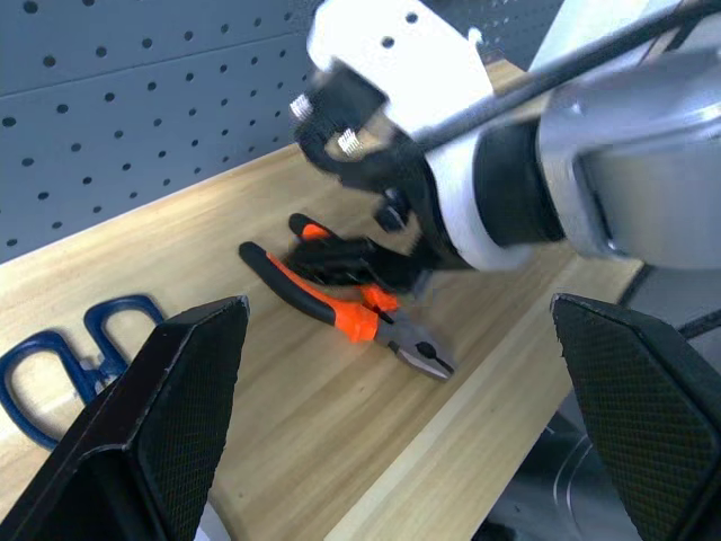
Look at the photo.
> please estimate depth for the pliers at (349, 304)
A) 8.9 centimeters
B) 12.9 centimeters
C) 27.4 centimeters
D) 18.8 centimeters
C)
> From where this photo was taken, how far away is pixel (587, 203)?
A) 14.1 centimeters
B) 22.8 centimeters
A)
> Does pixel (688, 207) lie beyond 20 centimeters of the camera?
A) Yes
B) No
B)
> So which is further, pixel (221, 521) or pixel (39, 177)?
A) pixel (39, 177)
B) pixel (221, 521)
A)
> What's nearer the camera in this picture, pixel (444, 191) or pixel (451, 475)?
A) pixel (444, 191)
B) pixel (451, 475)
A)
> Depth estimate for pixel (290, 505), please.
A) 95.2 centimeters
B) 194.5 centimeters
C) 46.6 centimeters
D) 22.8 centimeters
D)
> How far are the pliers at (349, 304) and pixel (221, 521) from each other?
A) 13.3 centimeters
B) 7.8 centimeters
A)
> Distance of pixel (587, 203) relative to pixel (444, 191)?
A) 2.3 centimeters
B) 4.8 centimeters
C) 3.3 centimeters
B)
